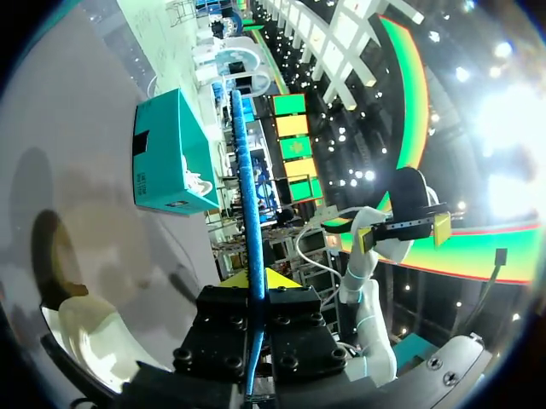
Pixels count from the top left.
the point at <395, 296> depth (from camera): 420 cm
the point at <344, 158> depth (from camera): 598 cm
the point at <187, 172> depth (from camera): 49 cm
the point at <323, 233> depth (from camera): 241 cm
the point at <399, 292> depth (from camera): 401 cm
